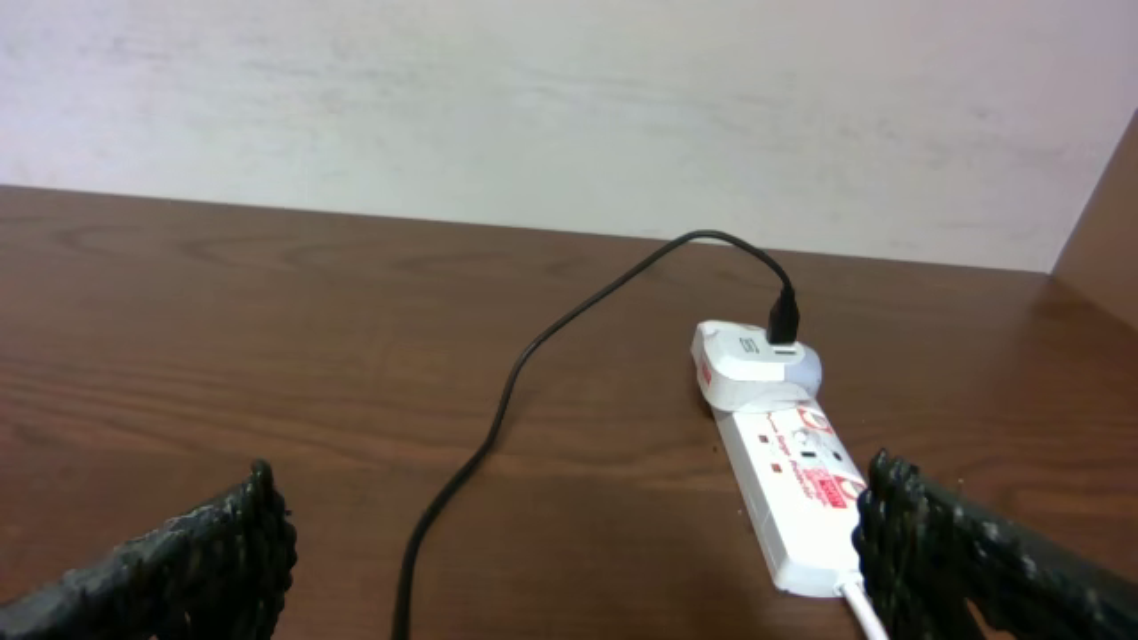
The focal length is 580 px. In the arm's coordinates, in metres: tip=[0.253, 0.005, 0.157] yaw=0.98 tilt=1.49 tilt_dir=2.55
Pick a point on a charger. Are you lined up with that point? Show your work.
Charger: at (785, 319)
Going straight down, the gripper lands: below the image
Offset right in the image ≈ 0.138 m
Offset up in the image ≈ 0.239 m
Image right, in the arm's axes = (cos(yaw), sin(yaw)) = (cos(0.98), sin(0.98)) = (0.557, 0.830)
Image up, in the arm's axes = (-sin(yaw), cos(yaw)) = (-0.830, 0.557)
Move = offset right × image right + offset up × image up = 0.138 × (0.557, 0.830) + 0.239 × (-0.830, 0.557) = (-0.122, 0.248) m
New position = tip + move = (0.253, 0.005) + (-0.122, 0.248) = (0.131, 0.253) m
Length of the move = √((-0.122)² + 0.248²) = 0.276 m
Lined up (within 0.02 m)? 0.276 ≥ 0.02, so no
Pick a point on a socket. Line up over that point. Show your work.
Socket: at (802, 480)
Going straight down, the gripper lands: below the image
Offset right in the image ≈ 0.136 m
Offset up in the image ≈ 0.161 m
Image right, in the arm's axes = (cos(yaw), sin(yaw)) = (cos(0.98), sin(0.98)) = (0.557, 0.830)
Image up, in the arm's axes = (-sin(yaw), cos(yaw)) = (-0.830, 0.557)
Move = offset right × image right + offset up × image up = 0.136 × (0.557, 0.830) + 0.161 × (-0.830, 0.557) = (-0.058, 0.203) m
New position = tip + move = (0.253, 0.005) + (-0.058, 0.203) = (0.195, 0.208) m
Length of the move = √((-0.058)² + 0.203²) = 0.211 m
Already lined up (within 0.02 m)? 0.211 ≥ 0.02, so no
